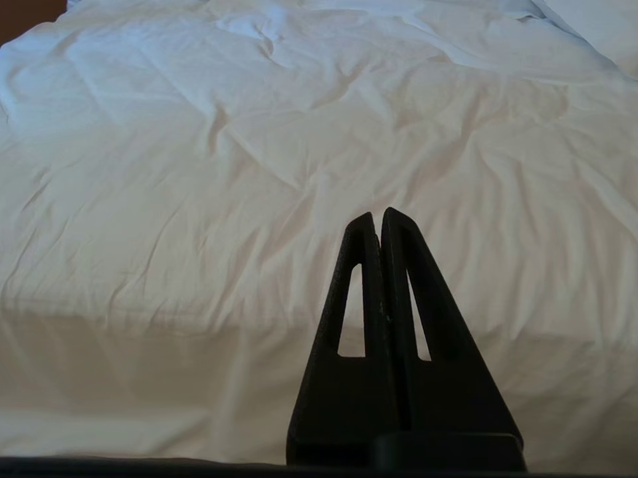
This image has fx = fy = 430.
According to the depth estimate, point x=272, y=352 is 37.9cm from the camera.
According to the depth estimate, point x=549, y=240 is 36.9cm from the camera.
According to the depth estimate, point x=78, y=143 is 53.7cm from the camera.
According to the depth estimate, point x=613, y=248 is 36.0cm from the camera.
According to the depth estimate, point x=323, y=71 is 65.9cm from the camera.
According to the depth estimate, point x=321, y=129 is 52.9cm from the camera.
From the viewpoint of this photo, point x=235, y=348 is 38.6cm away.
